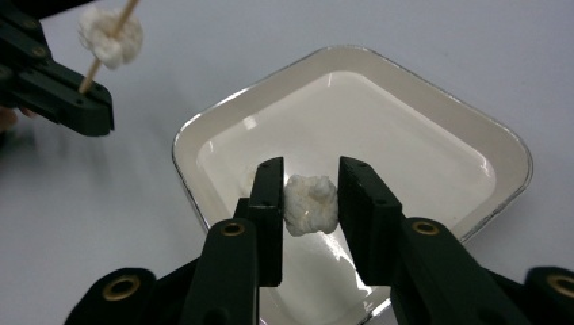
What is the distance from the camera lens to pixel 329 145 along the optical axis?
17.9 cm

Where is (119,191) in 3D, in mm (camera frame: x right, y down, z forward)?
(-106, 19, 187)

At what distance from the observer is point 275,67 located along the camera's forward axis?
243 mm

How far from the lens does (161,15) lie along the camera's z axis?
339 millimetres

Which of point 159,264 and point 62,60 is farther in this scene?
point 62,60

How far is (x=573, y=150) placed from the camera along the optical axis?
0.153m

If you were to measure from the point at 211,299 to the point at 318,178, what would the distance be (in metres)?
0.053

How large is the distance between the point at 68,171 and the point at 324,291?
0.194 metres

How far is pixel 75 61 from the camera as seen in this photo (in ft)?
0.982

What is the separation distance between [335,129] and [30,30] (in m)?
0.178

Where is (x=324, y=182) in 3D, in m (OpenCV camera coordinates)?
(0.012, 0.006, 0.091)

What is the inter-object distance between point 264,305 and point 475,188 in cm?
11.6

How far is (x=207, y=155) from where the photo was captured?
0.191 meters

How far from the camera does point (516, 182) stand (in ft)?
0.430

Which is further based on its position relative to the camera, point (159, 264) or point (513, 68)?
point (513, 68)

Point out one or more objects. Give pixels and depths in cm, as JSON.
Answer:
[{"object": "tray floor", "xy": [406, 136], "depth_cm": 17.4}]

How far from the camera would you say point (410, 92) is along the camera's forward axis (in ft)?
0.603

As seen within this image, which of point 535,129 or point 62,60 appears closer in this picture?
point 535,129
